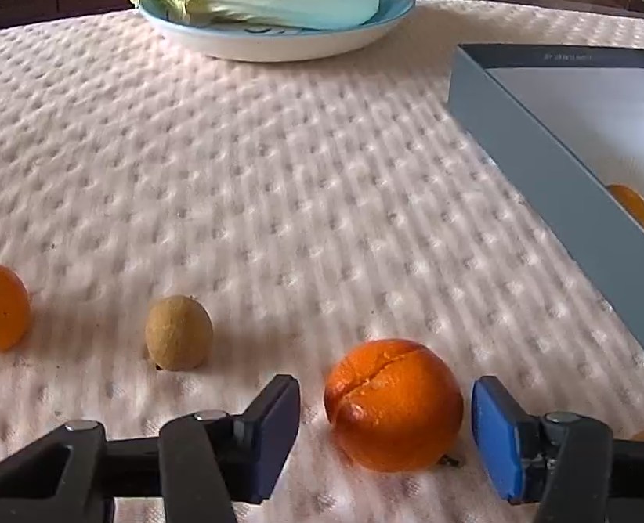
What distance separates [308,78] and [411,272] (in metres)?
0.178

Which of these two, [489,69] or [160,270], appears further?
[489,69]

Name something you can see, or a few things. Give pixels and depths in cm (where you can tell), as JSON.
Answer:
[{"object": "kiwi", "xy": [178, 331], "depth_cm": 18.0}, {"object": "pink quilted cover", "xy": [229, 170], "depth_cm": 27.7}, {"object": "large orange", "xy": [396, 406], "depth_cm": 13.9}, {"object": "blue-rimmed plate", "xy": [388, 12]}]

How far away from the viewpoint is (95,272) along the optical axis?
0.221 meters

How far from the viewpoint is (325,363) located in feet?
0.636

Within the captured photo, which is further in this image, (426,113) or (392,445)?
(426,113)

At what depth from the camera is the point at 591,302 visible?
218mm

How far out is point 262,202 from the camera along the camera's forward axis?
0.846 feet

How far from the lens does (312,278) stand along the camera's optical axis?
22.4 centimetres

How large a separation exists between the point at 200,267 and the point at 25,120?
17.7 cm

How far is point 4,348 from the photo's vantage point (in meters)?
0.185

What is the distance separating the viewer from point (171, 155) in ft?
0.936

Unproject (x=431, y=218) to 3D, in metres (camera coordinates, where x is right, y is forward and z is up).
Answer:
(0.048, 0.254, 0.019)

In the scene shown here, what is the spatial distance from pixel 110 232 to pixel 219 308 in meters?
0.067

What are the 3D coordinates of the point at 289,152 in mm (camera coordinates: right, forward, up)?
(-17, 290, 55)

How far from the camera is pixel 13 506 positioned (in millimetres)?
66

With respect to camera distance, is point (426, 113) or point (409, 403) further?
point (426, 113)

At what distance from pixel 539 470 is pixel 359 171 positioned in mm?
197
